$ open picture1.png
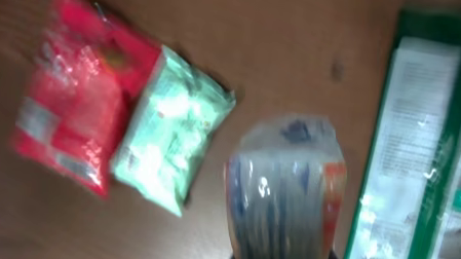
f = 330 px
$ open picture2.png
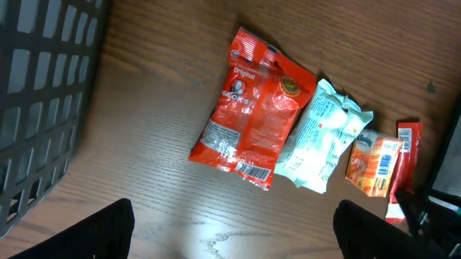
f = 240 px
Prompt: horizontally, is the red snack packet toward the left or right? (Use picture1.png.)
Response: left

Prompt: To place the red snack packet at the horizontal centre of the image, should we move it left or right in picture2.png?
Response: left

